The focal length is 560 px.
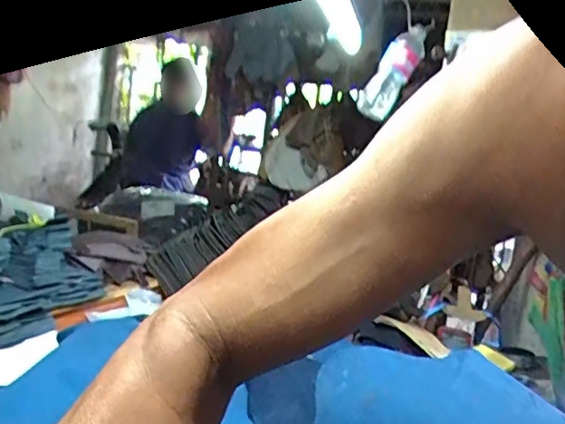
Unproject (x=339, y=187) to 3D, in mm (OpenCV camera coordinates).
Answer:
(31, -13, 302)

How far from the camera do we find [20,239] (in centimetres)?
106.6

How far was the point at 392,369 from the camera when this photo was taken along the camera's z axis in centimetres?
56.4

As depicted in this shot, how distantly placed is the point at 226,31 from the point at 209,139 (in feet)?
1.30

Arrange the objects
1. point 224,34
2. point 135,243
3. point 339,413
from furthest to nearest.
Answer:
point 224,34 > point 135,243 > point 339,413

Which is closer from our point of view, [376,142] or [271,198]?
[376,142]

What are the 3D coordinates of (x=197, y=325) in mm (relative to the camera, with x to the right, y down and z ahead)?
(-48, 64, 315)

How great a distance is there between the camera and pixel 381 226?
0.28 m

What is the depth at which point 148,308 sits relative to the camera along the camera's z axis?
1.24 meters

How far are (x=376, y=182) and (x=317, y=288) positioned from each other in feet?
0.21

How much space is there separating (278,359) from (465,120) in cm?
16.1

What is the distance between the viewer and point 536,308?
122.1 centimetres

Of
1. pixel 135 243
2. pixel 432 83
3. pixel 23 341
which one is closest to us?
pixel 432 83

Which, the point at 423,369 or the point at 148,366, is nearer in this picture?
the point at 148,366

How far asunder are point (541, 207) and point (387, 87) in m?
0.92

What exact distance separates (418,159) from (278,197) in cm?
155.4

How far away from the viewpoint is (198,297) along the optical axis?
0.34m

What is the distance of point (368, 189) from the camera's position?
0.28m

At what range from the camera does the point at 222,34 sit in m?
1.79

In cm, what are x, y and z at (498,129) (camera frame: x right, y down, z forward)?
(9.5, -3.7, 24.7)

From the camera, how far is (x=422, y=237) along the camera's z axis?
278 millimetres

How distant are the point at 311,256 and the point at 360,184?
0.153ft

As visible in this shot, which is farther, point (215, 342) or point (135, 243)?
point (135, 243)
